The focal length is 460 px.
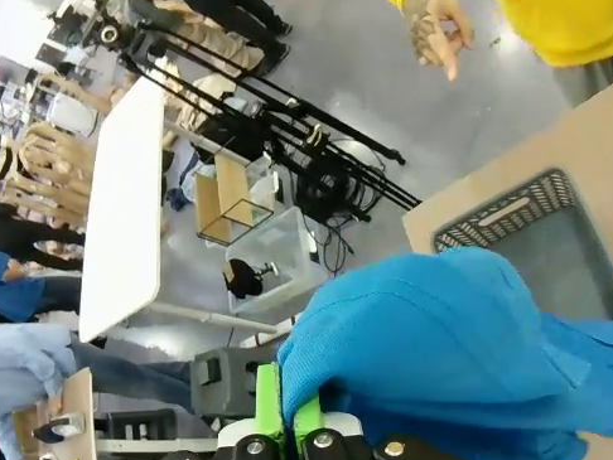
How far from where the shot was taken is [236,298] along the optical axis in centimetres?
222.7

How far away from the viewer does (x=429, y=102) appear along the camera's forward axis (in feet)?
6.419

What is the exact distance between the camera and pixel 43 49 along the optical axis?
5.800 metres

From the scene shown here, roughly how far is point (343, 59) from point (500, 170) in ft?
6.255

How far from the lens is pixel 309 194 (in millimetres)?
2255

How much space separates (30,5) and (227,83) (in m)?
4.825

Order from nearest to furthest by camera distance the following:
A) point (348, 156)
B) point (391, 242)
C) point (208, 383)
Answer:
1. point (348, 156)
2. point (208, 383)
3. point (391, 242)

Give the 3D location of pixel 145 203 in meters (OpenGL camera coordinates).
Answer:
(-0.580, 0.100, -1.578)

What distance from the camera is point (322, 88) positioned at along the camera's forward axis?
8.130 feet

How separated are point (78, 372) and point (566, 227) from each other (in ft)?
5.792

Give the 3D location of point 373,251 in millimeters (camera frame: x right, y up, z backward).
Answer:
(289, -90, -1937)

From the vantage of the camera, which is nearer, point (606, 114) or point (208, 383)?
point (606, 114)

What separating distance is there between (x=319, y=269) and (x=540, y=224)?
142.8 cm

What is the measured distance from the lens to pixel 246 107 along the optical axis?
290.7cm

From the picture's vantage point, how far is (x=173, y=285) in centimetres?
299.3

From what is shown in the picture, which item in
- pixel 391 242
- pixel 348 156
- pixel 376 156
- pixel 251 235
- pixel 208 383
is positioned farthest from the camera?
pixel 251 235

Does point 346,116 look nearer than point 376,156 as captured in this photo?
No

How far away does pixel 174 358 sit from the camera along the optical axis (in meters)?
2.770

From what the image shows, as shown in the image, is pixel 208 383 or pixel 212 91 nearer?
pixel 208 383

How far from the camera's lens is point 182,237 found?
3081 mm

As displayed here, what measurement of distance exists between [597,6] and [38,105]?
604.0 cm

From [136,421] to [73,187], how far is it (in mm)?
2330

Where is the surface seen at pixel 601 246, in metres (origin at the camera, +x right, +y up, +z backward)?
(0.371, -0.016, -0.491)
